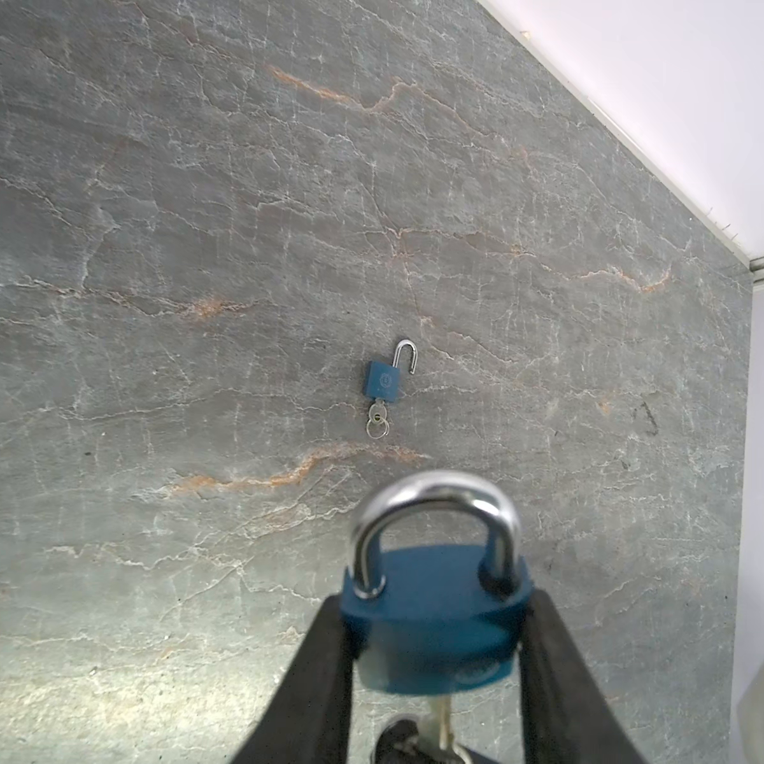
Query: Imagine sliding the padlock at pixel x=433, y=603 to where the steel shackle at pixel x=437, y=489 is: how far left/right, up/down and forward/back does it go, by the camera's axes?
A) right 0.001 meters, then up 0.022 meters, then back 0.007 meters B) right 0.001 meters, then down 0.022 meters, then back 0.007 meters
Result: A
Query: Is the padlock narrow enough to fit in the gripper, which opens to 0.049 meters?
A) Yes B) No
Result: A
